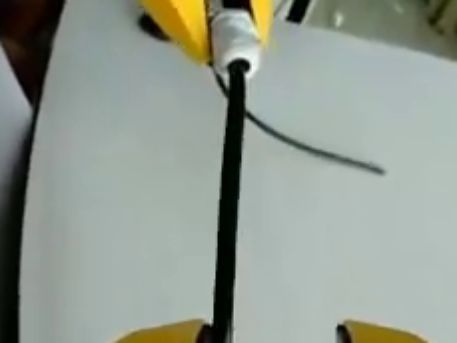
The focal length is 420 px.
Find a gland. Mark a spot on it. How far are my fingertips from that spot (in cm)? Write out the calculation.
Where the fingertips would meet: at (269, 312), depth ~ 12.5 cm
Gland: at (238, 44), depth ~ 16.2 cm
Forward = object depth - fingertip depth = 16.2 - 12.5 = 3.7 cm
Right of the fingertips ~ -1.1 cm
Down from the fingertips ~ -9.1 cm
Total distance = sqrt(forward**2 + right**2 + down**2) = sqrt(3.7**2 + (-1.1)**2 + (-9.1)**2) = 9.9 cm
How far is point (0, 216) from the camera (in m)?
0.283
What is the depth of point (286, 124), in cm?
47.5
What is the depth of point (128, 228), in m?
0.309
